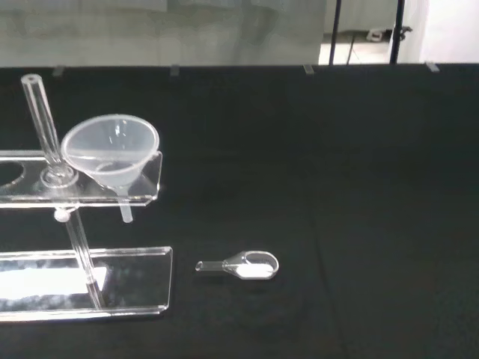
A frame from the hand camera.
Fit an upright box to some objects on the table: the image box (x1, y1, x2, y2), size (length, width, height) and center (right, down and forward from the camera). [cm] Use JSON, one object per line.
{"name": "clear plastic scoop", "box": [195, 251, 279, 280], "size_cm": [10.5, 3.1, 2.0], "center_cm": [-0.3, 11.2, 58.8]}

